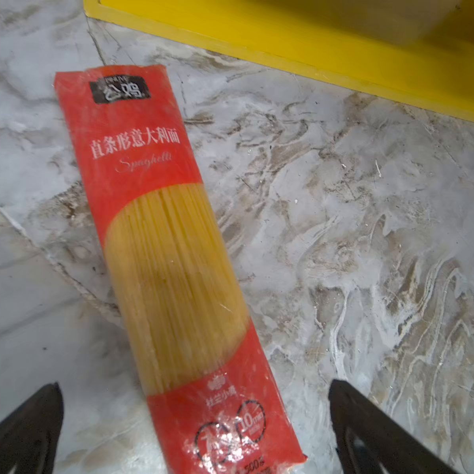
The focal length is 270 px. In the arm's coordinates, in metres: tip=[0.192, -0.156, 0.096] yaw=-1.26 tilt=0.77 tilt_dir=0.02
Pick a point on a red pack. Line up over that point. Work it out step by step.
Red pack: at (222, 425)
Spot straight below the gripper: (166, 375)
Offset right in the picture: about 0.032 m
Offset up in the picture: about -0.025 m
Picture right, in the arm's axes = (cos(yaw), sin(yaw)) = (cos(-1.26), sin(-1.26)) = (0.306, -0.952)
Picture up, in the arm's axes = (-sin(yaw), cos(yaw)) = (0.952, 0.306)
Move = offset right * picture right + offset up * picture up = 0.032 * (0.306, -0.952) + (-0.025) * (0.952, 0.306) = (-0.014, -0.038) m
New position = tip + move = (0.192, -0.156) + (-0.014, -0.038) = (0.178, -0.194) m
Distance to move = sqrt((-0.014)^2 + (-0.038)^2) = 0.040 m
Lined up before the move (within 0.02 m)? 0.040 >= 0.02, so no
